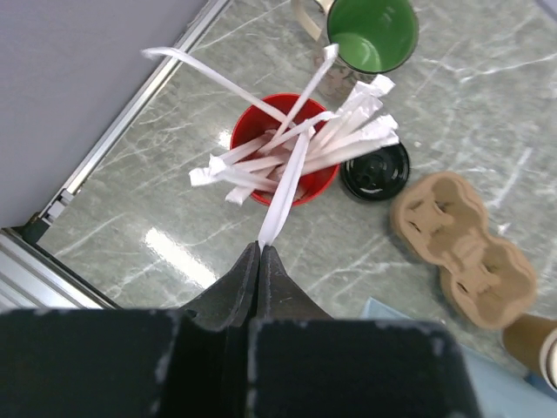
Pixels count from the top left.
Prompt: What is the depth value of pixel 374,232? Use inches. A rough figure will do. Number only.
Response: 19

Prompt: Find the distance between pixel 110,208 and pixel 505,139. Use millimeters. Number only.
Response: 570

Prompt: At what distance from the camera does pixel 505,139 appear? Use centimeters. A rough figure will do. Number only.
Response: 50

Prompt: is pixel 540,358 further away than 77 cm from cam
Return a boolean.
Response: False

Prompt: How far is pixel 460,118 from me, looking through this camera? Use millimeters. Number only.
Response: 490

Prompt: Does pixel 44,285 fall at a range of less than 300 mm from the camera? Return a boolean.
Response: False

